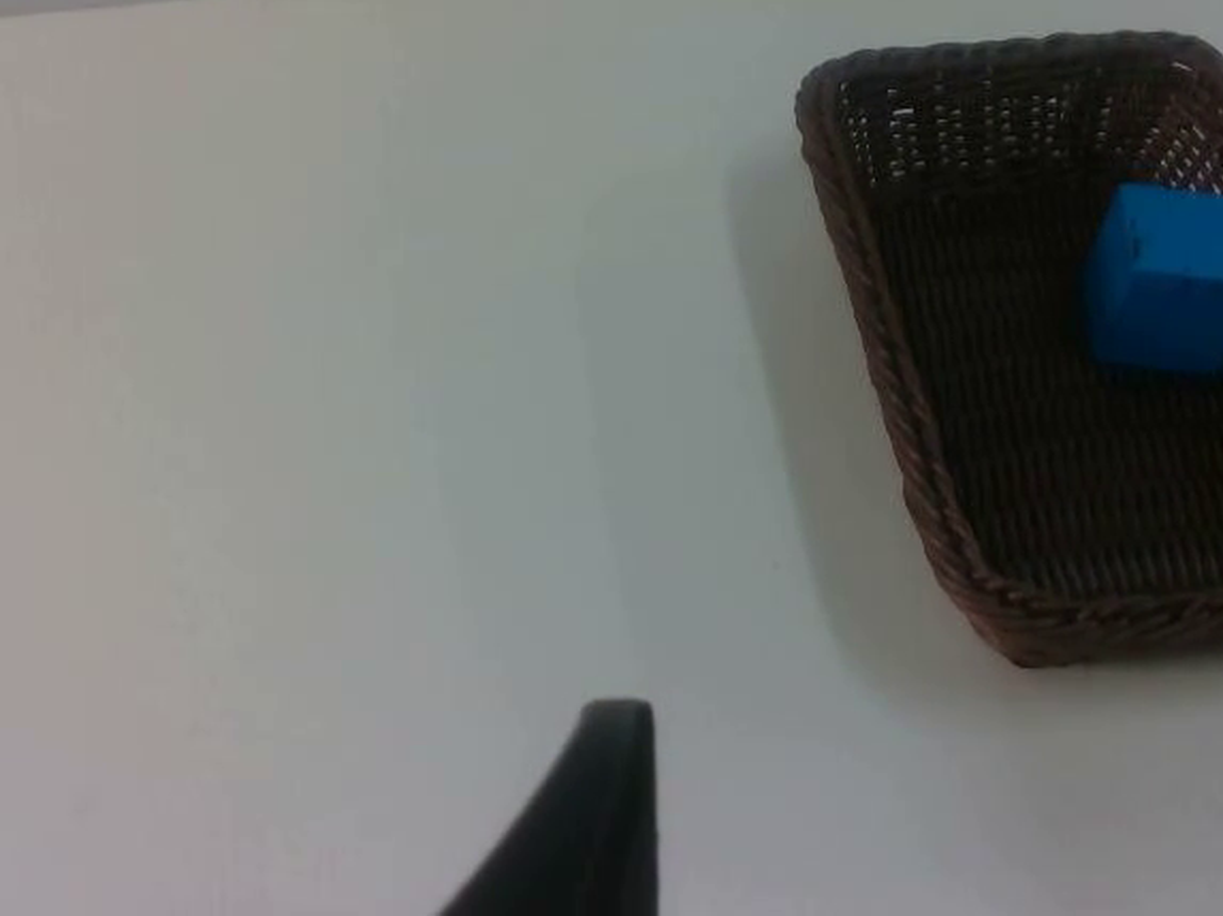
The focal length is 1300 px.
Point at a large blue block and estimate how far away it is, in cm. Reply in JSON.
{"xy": [1170, 280], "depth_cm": 48.4}
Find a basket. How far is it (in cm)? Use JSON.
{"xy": [874, 321], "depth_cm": 45.8}
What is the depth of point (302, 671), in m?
0.446
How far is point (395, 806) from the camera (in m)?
0.415
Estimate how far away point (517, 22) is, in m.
0.705
